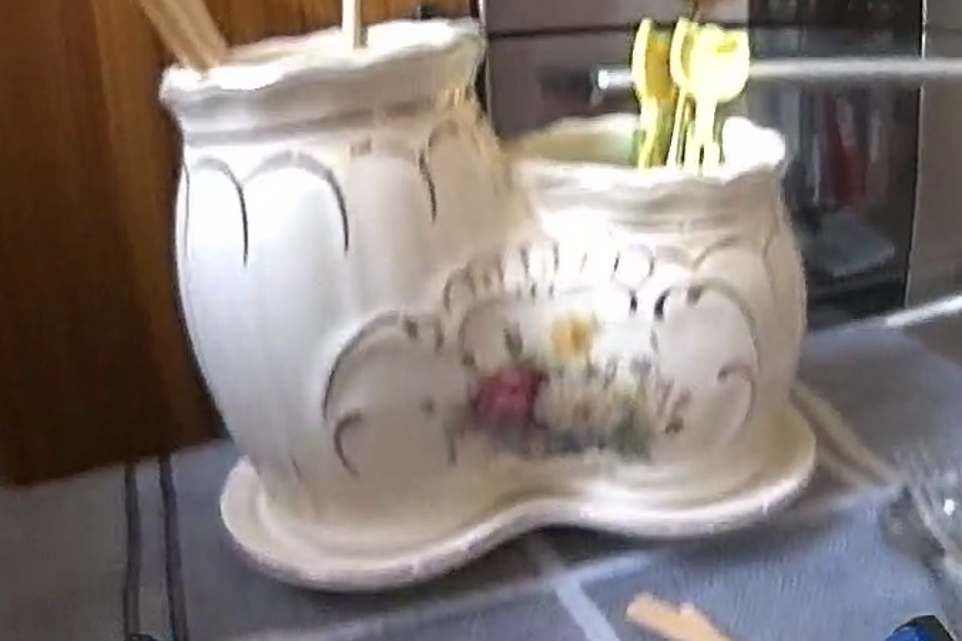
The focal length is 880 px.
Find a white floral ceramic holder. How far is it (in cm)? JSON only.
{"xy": [451, 344], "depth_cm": 20.7}
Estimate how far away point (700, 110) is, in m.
0.253
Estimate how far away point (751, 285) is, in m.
0.216
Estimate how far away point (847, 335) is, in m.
0.396
